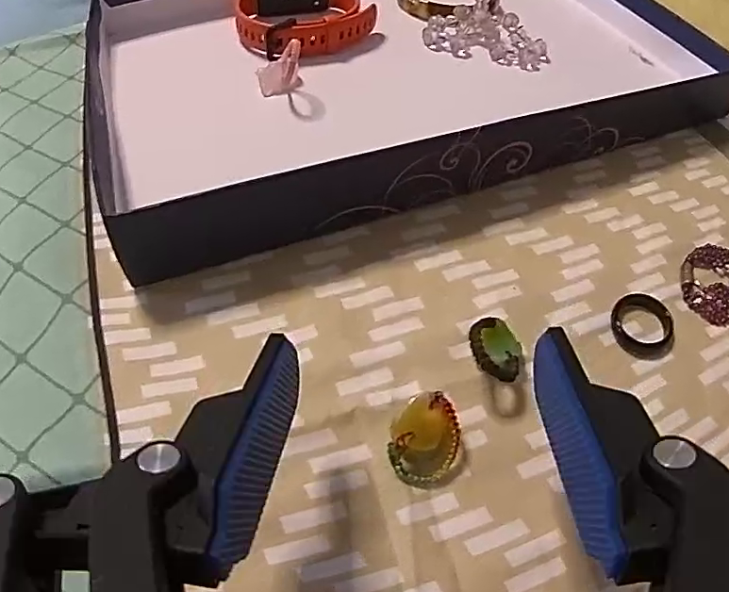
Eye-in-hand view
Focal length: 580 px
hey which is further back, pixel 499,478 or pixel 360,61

pixel 360,61

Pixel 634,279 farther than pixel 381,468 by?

40 millimetres

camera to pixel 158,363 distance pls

164 millimetres

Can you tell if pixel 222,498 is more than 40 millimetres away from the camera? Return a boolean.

true

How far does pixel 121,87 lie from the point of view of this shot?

248 millimetres

